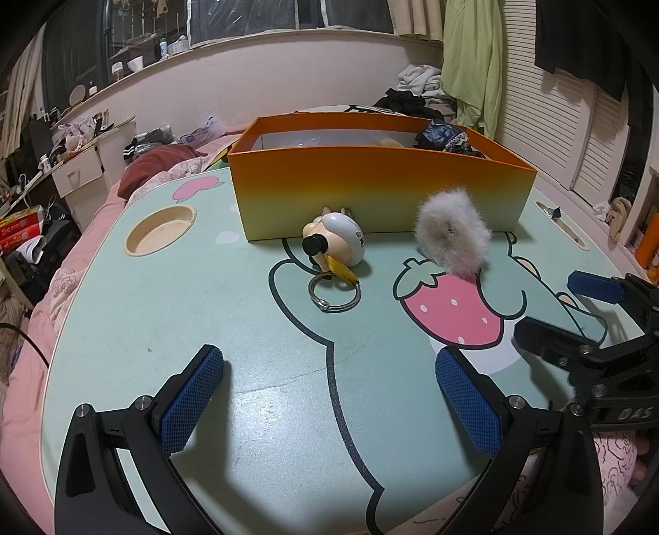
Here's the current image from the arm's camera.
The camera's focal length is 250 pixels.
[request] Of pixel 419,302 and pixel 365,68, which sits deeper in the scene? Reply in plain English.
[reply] Pixel 365,68 sits farther back.
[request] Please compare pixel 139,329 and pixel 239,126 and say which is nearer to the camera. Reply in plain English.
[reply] Pixel 139,329.
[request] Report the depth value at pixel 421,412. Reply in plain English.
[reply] It's 9.8 centimeters away.
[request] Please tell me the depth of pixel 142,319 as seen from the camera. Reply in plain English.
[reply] 13.1 centimeters, roughly.
